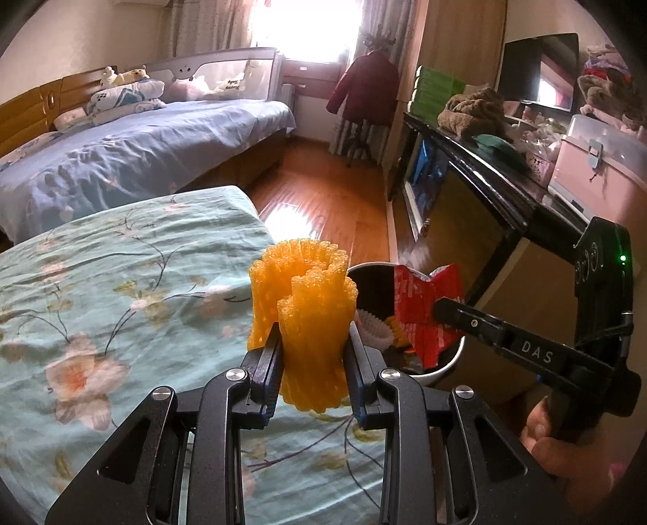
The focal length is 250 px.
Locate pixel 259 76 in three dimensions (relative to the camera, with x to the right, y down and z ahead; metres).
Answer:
(-0.402, -1.455, 1.485)

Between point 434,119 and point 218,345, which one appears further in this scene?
point 434,119

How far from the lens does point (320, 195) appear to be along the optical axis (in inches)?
61.46

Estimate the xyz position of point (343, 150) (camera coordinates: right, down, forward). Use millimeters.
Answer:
(319, -1146, 2285)

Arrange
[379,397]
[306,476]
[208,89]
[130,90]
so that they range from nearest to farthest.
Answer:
1. [379,397]
2. [306,476]
3. [130,90]
4. [208,89]

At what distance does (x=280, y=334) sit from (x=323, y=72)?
8.883 ft

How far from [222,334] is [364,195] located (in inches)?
64.28

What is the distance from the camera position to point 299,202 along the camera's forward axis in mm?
1447

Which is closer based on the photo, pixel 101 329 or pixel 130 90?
pixel 101 329

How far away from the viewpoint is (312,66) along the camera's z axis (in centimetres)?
193.1

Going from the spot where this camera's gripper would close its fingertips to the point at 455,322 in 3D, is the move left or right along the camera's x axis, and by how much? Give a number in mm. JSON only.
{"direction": "right", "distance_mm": 105}

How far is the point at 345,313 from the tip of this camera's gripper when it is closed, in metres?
0.035

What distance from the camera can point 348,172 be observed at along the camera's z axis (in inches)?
78.44

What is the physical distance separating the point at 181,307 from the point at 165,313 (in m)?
0.019

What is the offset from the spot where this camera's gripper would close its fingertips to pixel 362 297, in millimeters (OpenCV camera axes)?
(82, 16, 266)

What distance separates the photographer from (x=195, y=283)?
0.821 ft

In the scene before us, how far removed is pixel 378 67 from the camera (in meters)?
1.511

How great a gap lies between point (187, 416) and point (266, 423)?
0.026 meters

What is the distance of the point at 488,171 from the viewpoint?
35.1cm

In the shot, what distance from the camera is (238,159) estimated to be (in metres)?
1.122

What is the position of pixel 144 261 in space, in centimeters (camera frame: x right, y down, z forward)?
(-20.8, -0.5, 26.1)

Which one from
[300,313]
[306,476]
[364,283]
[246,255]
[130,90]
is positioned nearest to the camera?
[300,313]

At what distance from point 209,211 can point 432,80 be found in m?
1.512

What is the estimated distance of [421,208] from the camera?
0.873 m

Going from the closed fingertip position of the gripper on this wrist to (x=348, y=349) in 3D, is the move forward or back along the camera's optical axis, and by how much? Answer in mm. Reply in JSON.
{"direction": "back", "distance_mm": 33}

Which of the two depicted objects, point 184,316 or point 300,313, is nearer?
point 300,313

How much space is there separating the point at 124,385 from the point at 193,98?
7.686 feet
